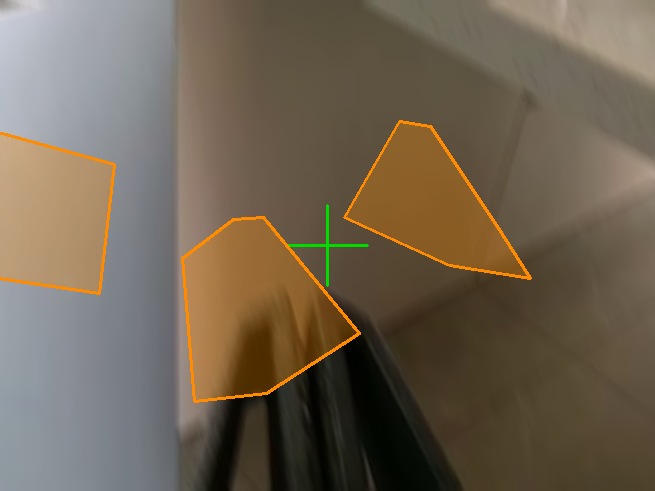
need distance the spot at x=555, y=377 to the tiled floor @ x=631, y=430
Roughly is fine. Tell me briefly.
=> approx 14 cm
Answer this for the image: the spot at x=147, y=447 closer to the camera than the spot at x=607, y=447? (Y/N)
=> Y
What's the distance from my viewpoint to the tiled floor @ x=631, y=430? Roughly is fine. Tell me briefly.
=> About 142 cm.
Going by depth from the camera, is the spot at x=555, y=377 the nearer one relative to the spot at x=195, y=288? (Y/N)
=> N
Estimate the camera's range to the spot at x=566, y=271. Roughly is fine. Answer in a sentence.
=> Its depth is about 167 cm.
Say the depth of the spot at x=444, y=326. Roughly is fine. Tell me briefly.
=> Approximately 154 cm.
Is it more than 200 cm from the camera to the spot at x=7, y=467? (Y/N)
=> N
